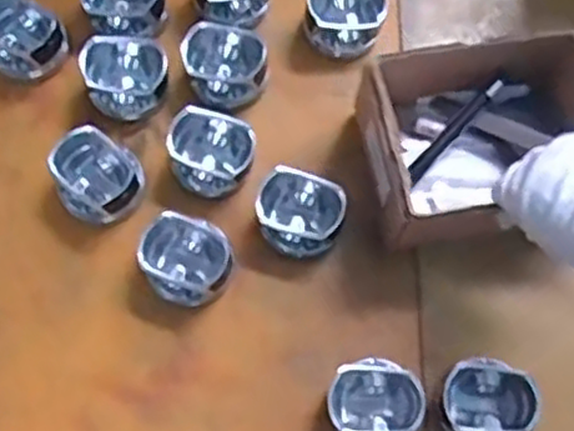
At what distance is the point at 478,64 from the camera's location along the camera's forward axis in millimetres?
677

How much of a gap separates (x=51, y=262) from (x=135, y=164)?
116mm

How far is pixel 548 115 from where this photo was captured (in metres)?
0.72

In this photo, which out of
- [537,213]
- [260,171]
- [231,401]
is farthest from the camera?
[260,171]

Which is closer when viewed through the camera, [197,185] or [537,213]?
[537,213]

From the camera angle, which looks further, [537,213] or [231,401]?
[231,401]

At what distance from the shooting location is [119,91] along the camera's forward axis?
2.329 feet

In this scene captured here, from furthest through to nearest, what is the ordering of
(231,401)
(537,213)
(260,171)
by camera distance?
(260,171) > (231,401) > (537,213)

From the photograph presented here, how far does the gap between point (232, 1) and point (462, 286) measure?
1.116ft

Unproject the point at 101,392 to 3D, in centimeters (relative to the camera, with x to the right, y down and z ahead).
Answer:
(-15.8, 15.1, 67.1)

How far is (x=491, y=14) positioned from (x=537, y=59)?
0.11m

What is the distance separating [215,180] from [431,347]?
0.782ft

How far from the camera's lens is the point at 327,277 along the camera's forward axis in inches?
27.24

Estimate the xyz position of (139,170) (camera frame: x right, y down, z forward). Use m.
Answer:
(-0.129, -0.039, 0.690)

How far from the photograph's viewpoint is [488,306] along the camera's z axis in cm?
69.4

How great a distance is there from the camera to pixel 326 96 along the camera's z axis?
29.57 inches

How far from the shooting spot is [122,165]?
68.3cm

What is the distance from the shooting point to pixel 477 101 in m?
0.70

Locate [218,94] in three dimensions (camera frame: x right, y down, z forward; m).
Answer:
(-0.062, -0.111, 0.725)

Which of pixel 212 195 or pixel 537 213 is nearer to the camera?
pixel 537 213

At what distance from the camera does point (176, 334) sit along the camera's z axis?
2.227 feet

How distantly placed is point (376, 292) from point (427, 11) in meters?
0.28

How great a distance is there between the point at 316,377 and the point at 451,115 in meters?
0.27
